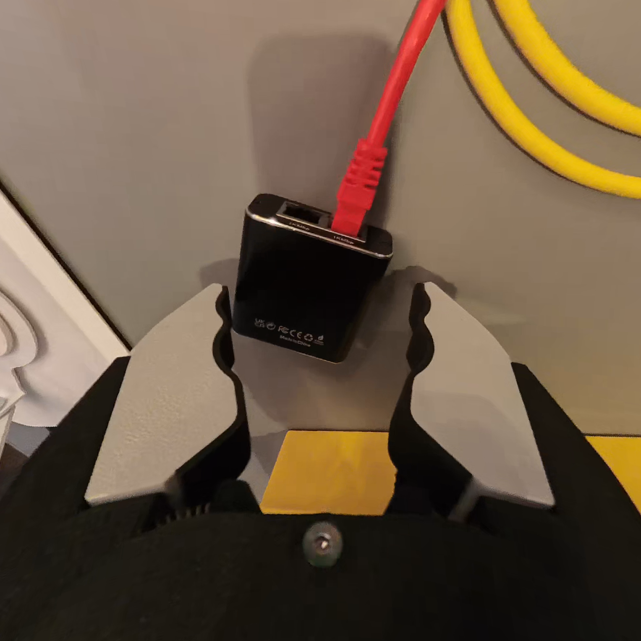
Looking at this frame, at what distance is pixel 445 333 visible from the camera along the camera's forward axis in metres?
0.099

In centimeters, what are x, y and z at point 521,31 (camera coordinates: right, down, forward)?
(5.1, -7.3, 8.2)

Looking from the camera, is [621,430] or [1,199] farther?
[621,430]

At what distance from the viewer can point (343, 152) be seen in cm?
11.3

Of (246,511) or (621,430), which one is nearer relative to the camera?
(246,511)

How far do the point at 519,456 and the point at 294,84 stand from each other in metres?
0.116

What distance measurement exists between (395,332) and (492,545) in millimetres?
115

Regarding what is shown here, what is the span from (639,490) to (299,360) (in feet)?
0.563

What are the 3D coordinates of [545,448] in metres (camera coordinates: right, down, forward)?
(0.045, 0.025, 0.068)

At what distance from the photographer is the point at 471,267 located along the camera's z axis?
0.436 feet

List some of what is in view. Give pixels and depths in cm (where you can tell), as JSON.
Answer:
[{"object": "grey table", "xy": [98, 79], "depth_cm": 11.1}, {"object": "red cord", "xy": [359, 192]}, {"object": "black switch", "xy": [307, 283], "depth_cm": 12.0}]

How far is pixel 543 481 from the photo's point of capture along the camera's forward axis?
6.2 centimetres

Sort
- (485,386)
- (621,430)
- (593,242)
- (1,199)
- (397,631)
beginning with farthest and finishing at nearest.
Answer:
1. (621,430)
2. (1,199)
3. (593,242)
4. (485,386)
5. (397,631)

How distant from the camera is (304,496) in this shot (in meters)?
0.187

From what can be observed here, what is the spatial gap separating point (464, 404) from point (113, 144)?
0.478ft

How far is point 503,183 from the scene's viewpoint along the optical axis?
11.1cm

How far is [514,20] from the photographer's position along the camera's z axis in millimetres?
81

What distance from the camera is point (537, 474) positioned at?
0.063m
